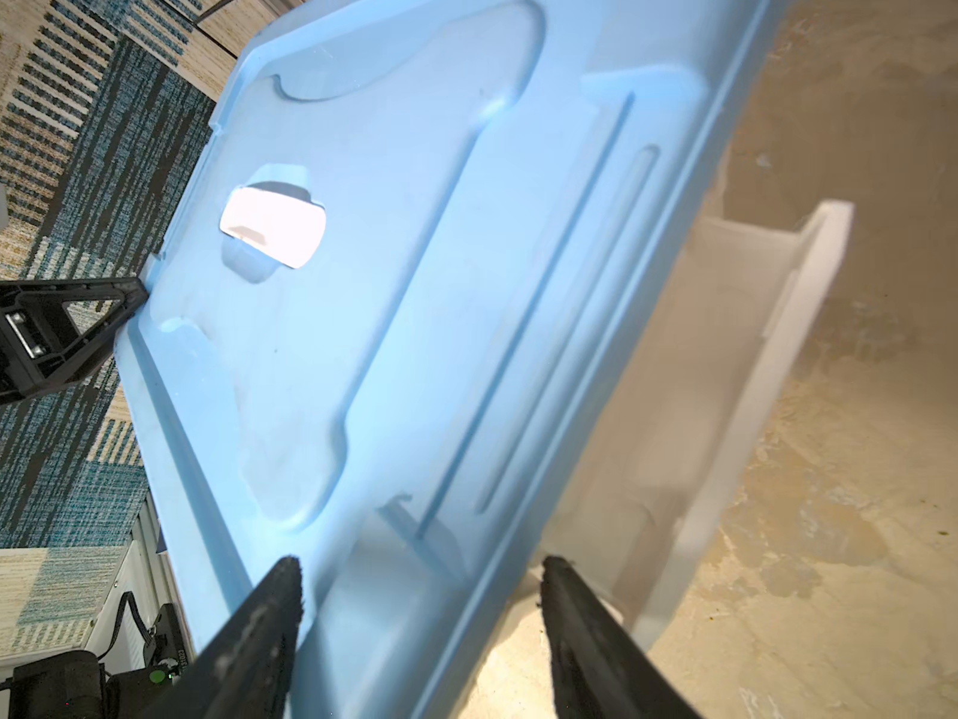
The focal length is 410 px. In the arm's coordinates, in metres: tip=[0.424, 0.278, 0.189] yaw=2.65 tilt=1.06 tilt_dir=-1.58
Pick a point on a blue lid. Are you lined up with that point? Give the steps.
Blue lid: pixel (367, 398)
Where the gripper would land if lowered vertically: (418, 585)
Offset right in the picture: about -0.011 m
Offset up in the picture: about 0.043 m
Picture right, in the arm's axes = (cos(yaw), sin(yaw)) = (cos(2.65), sin(2.65)) = (-0.882, 0.472)
Picture up, in the arm's axes = (-sin(yaw), cos(yaw)) = (-0.472, -0.882)
Move = offset right * picture right + offset up * picture up = -0.011 * (-0.882, 0.472) + 0.043 * (-0.472, -0.882) = (-0.011, -0.043) m
Goal = tip + move = (0.424, 0.278) + (-0.011, -0.043) = (0.413, 0.235) m
Distance to move = sqrt((-0.011)^2 + (-0.043)^2) = 0.044 m
Lined up (within 0.02 m)? 0.044 >= 0.02, so no
